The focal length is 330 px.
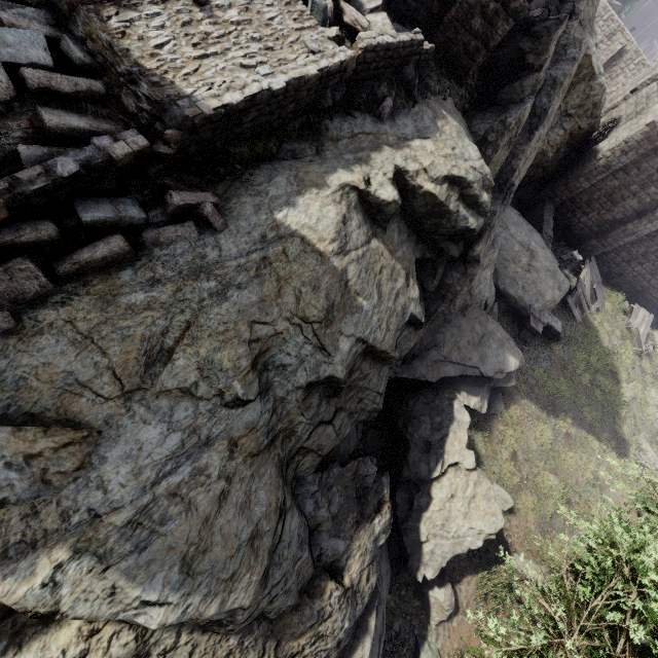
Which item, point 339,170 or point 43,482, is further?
point 339,170

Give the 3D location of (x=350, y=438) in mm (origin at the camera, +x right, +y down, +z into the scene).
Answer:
(418, 2170, 6520)

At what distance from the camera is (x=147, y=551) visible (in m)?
3.15

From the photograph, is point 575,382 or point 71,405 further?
point 575,382

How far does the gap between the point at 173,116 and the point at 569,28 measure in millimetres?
17300

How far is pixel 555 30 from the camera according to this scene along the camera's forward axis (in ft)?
28.3

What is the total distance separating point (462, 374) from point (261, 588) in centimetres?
946

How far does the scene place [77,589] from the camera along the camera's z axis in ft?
9.44

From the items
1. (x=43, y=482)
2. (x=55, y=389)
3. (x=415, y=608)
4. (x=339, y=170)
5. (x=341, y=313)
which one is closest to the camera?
(x=43, y=482)

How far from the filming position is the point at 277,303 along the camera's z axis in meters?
4.46

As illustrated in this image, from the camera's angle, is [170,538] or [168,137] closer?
[170,538]

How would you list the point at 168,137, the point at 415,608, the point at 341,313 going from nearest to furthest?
the point at 168,137, the point at 341,313, the point at 415,608

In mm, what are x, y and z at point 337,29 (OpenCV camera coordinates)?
(146, -5010, 5500)

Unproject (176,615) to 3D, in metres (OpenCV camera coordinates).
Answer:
(-1.53, 2.86, 3.29)

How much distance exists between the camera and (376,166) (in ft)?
20.1

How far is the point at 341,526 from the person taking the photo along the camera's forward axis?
5770mm

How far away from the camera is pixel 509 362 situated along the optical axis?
13148 millimetres

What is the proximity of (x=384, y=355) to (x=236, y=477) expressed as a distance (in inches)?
132

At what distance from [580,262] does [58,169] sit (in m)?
26.7

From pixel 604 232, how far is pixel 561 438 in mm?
15124

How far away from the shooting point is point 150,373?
3.50m

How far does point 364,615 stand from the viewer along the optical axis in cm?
626

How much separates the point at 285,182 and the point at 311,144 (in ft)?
4.05
